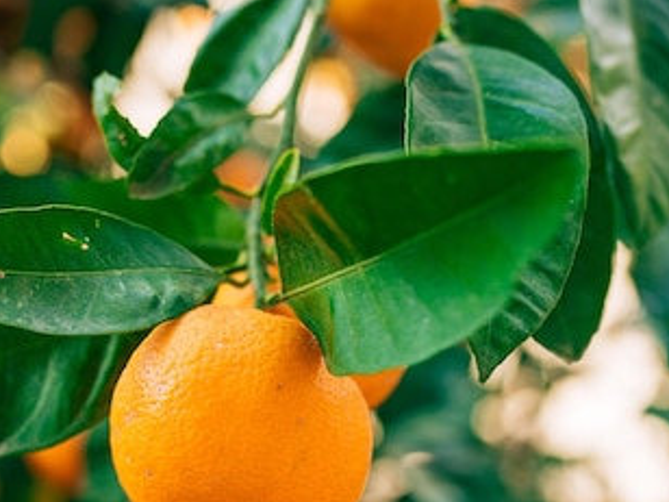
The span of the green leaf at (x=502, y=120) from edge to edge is 4.3cm.
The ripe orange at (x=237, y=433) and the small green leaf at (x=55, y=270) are 5.9cm apart.
